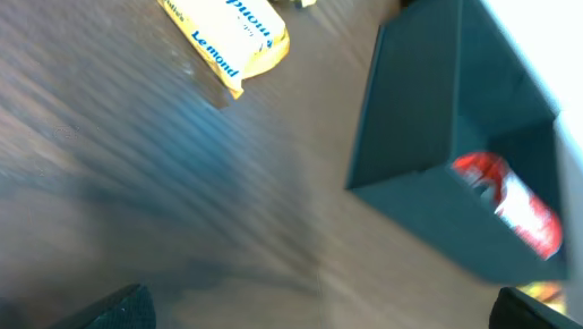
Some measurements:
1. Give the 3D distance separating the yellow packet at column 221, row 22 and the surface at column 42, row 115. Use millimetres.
93mm
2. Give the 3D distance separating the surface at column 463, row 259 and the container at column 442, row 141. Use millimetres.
151mm
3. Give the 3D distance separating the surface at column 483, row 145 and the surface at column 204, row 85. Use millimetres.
346mm
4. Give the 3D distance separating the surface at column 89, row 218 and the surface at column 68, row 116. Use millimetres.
44mm
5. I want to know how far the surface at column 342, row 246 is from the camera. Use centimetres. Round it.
24cm
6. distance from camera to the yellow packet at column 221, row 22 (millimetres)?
197mm
